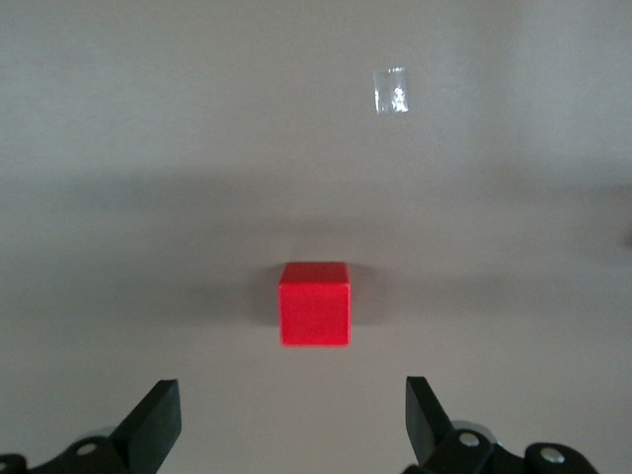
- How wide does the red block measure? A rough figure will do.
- Approximately 0.05 metres.
